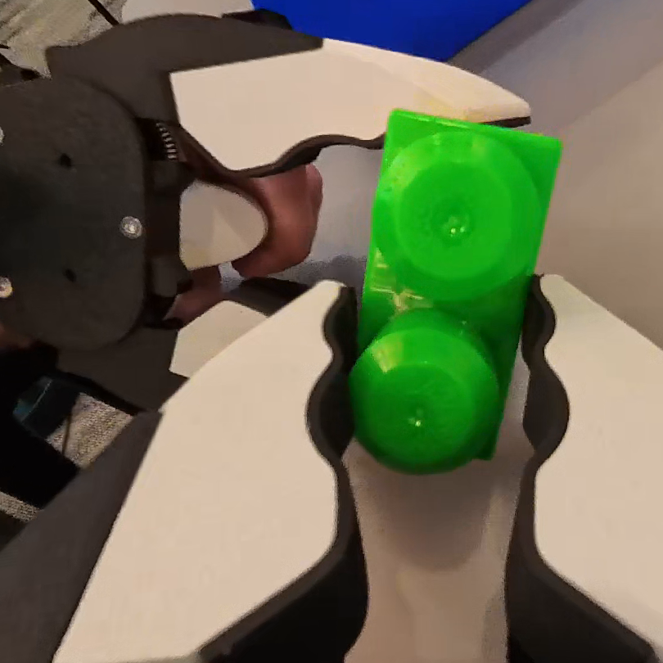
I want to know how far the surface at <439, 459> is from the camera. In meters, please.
0.107 m
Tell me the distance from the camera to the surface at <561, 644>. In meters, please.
0.067 m
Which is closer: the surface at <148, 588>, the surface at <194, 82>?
the surface at <148, 588>
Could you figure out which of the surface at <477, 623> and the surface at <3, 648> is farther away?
the surface at <477, 623>
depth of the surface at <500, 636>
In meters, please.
0.179 m
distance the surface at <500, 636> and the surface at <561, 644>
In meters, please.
0.126 m
